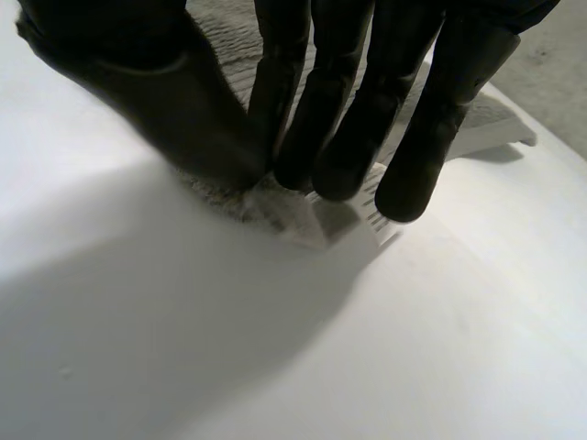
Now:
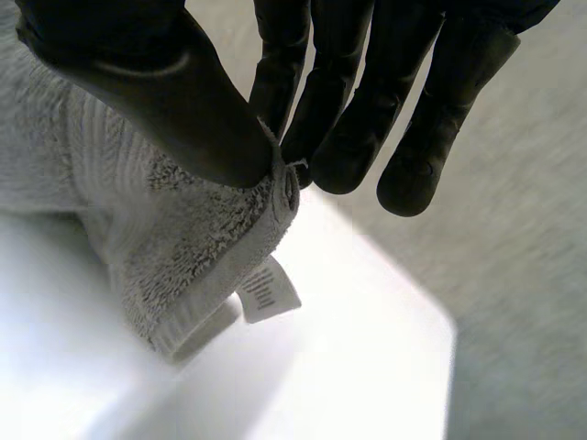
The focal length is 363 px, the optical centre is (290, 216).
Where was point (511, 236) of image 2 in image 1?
out of view
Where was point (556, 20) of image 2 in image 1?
out of view
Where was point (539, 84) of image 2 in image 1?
out of view
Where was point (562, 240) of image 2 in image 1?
out of view
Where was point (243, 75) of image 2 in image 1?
out of view
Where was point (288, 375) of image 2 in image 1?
out of view
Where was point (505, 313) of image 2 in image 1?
out of view
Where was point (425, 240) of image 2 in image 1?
out of view
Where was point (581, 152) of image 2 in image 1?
out of view
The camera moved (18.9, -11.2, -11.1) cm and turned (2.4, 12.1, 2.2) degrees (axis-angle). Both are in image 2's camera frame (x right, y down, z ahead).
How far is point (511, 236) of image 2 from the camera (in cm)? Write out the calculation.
Match in image 1: out of view, so can't triangulate
Depth by eye ≈ 65.0 cm
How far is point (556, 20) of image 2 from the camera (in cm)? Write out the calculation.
Match in image 1: out of view, so can't triangulate
Depth by eye ≈ 53.2 cm
